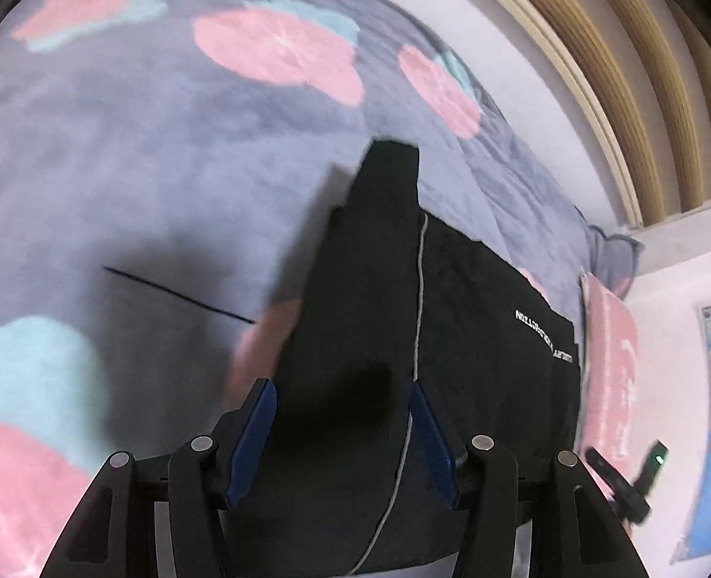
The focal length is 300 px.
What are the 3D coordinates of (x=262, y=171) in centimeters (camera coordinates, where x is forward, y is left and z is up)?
(21.7, 7.2, 9.4)

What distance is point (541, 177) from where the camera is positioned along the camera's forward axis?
0.631 metres

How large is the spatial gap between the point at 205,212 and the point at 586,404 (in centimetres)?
86.0

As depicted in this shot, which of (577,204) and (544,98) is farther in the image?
(577,204)

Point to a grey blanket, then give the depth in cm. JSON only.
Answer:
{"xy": [134, 179], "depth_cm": 15.4}

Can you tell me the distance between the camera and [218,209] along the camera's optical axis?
189 millimetres

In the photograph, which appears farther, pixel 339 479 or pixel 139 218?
pixel 139 218

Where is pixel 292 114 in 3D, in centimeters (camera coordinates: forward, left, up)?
(24.8, 5.9, 16.8)

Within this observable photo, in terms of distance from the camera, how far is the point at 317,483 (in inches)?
4.47

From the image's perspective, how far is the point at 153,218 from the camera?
0.524 feet

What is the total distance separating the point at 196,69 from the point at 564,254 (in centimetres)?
83.8

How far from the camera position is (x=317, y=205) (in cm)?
23.9

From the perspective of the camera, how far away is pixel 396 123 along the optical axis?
346 millimetres

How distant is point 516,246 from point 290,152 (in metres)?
0.415

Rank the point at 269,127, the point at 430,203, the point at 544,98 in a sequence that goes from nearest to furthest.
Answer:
the point at 269,127, the point at 430,203, the point at 544,98

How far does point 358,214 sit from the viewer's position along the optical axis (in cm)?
19.4

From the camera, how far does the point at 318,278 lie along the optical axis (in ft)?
0.541

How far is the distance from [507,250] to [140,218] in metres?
0.484
